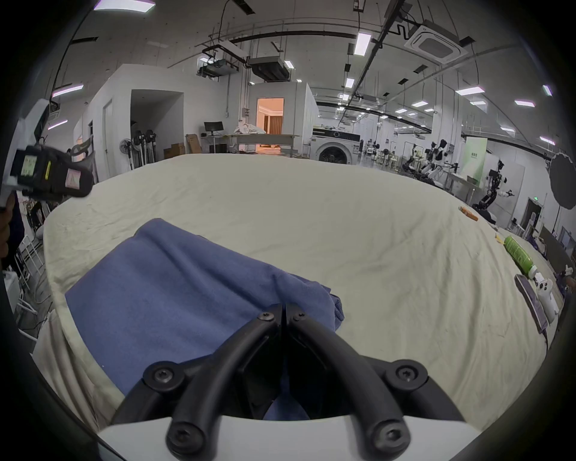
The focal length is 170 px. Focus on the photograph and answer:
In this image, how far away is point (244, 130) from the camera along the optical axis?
1.95m

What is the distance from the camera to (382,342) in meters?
0.11

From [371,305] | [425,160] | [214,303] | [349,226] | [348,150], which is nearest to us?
[214,303]

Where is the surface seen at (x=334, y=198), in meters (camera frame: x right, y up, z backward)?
(0.107, 0.075, -0.382)

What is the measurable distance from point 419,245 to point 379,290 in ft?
0.50

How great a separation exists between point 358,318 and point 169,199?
427 mm

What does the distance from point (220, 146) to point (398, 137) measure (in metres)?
7.55

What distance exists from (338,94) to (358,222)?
9.15 metres

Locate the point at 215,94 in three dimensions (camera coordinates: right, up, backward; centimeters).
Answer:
(-276.5, 519.0, -472.9)

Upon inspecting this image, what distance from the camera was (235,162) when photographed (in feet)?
2.45

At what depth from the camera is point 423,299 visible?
0.467 feet

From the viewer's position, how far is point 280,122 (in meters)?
6.22

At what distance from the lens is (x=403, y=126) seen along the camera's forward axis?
5.60m

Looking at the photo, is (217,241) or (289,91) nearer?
(217,241)

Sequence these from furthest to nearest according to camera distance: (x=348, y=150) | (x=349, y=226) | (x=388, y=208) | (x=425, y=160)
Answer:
1. (x=425, y=160)
2. (x=348, y=150)
3. (x=388, y=208)
4. (x=349, y=226)

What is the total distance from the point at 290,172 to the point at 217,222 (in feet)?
1.32

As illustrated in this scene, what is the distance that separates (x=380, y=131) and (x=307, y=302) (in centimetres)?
858.3

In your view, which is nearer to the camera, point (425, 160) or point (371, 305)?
point (371, 305)

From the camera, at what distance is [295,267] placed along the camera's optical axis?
187 millimetres

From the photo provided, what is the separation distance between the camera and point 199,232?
0.765 ft

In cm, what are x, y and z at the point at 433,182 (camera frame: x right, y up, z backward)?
(385.1, 128.3, -333.3)

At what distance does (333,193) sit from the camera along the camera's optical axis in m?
0.41
